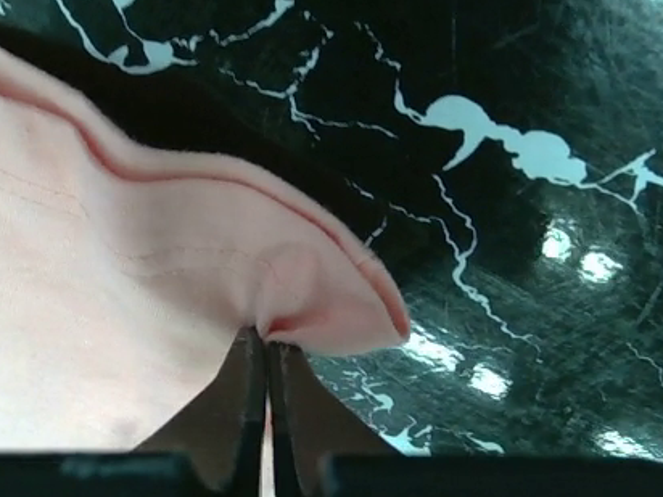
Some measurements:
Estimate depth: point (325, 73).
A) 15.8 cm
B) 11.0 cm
B) 11.0 cm

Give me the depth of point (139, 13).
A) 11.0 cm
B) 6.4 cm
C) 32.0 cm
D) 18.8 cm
A) 11.0 cm

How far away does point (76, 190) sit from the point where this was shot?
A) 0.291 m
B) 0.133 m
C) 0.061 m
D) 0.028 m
B) 0.133 m

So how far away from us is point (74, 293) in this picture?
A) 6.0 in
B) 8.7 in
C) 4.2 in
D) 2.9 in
A) 6.0 in

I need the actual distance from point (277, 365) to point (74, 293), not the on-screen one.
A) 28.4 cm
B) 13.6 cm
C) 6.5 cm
C) 6.5 cm

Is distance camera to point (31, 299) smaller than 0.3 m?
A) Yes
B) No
A) Yes

